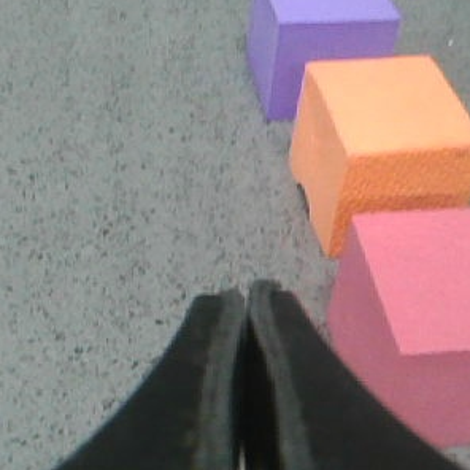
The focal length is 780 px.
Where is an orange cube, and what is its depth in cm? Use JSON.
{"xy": [388, 142], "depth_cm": 30.0}
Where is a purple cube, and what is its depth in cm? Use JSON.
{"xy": [316, 8], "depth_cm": 37.5}
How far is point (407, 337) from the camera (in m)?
0.233
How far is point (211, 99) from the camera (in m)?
0.413
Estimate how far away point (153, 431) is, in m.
0.078
